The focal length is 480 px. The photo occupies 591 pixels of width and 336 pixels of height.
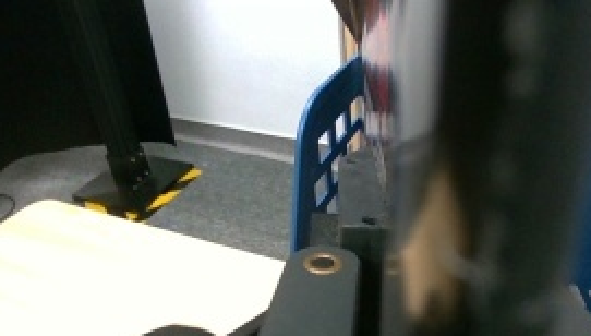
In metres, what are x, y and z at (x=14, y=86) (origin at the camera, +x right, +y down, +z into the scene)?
(-0.876, -0.259, 1.582)

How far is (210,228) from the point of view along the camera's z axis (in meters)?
1.525

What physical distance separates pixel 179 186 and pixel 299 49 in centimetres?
64.5

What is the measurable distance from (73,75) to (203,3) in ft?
1.596

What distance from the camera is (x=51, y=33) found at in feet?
5.060

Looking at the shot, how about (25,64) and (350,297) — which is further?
(25,64)

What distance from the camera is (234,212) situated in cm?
157.1

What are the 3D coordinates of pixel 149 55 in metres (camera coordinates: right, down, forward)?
(-0.463, -0.363, 1.575)

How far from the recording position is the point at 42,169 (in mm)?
1927

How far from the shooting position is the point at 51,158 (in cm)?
198.6

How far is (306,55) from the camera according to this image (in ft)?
5.083

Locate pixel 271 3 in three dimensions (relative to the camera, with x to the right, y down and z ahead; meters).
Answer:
(-0.072, -0.524, 1.511)

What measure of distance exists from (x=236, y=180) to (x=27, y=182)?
791mm

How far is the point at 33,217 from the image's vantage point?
59.6 centimetres

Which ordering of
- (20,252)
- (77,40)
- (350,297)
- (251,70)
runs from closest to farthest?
(350,297) → (20,252) → (77,40) → (251,70)

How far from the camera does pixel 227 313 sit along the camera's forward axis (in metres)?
0.441

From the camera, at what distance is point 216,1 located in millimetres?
1598

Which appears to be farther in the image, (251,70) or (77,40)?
(251,70)

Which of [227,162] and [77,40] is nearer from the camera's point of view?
[77,40]

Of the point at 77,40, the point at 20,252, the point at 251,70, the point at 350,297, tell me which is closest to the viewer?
the point at 350,297

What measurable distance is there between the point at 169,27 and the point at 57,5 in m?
0.391

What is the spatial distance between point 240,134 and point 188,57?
338 mm

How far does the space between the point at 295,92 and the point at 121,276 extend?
1227 mm
